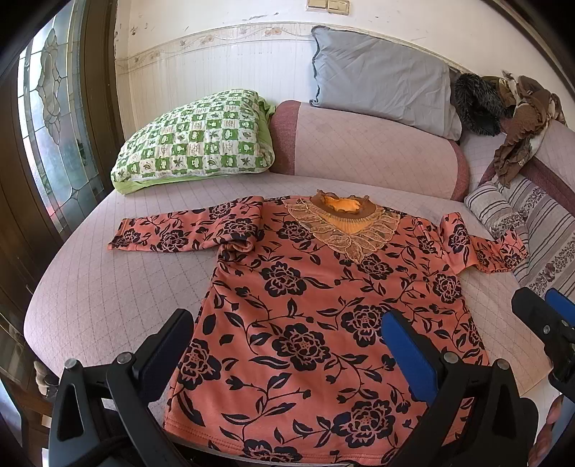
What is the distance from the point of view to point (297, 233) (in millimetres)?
456

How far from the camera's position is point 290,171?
2.339 feet

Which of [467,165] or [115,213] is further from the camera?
[467,165]

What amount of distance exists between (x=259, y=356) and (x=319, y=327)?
0.309 ft

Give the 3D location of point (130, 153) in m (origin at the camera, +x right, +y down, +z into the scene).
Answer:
(-0.484, -0.289, 0.513)

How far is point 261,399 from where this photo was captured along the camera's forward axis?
0.218 metres

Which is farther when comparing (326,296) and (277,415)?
(326,296)

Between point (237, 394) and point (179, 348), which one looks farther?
point (237, 394)

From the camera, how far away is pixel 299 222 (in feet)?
1.584

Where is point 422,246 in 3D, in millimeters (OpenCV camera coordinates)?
(315, -3, 455)

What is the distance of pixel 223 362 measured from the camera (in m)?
0.250

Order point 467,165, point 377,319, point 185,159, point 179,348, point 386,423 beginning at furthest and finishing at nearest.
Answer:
point 467,165 → point 185,159 → point 377,319 → point 386,423 → point 179,348

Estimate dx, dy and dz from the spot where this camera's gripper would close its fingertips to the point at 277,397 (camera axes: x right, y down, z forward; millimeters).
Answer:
(-12, 142, 89)

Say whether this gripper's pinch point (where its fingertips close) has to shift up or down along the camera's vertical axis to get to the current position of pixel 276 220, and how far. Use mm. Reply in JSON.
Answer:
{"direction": "up", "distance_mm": 94}

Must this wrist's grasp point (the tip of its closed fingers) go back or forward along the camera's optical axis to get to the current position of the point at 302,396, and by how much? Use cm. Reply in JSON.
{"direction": "forward", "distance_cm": 9.0}

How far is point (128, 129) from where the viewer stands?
2.922 ft

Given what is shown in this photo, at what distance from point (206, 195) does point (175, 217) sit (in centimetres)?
12.5

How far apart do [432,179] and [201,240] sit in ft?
2.577

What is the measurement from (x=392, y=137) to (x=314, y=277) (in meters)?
0.607

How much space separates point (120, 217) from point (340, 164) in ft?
2.282

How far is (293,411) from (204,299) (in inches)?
8.20

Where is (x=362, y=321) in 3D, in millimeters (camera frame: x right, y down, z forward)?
(111, 109, 304)

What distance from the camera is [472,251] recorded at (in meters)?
0.370

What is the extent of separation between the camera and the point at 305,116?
664 mm

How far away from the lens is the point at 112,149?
2.752 feet

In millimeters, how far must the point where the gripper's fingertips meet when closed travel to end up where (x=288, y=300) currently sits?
209

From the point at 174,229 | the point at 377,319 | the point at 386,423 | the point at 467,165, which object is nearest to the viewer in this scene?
the point at 386,423
